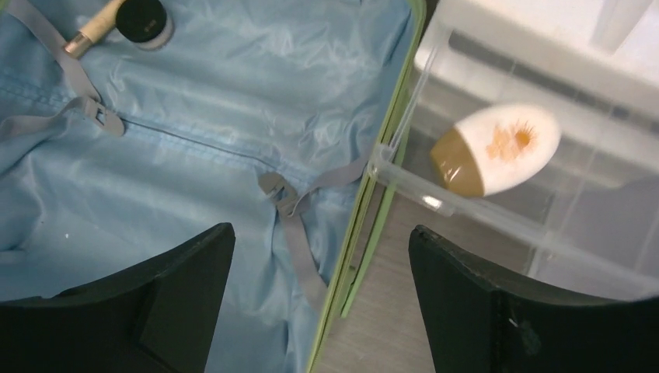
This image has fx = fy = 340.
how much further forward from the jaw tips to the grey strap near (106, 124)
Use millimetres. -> 250
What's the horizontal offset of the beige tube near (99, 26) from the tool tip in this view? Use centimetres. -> 27.0 left
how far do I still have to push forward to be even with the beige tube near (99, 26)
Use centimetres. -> 33.1
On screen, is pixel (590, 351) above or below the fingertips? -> below
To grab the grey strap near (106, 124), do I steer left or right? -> left
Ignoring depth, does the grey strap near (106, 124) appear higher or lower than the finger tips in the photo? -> higher
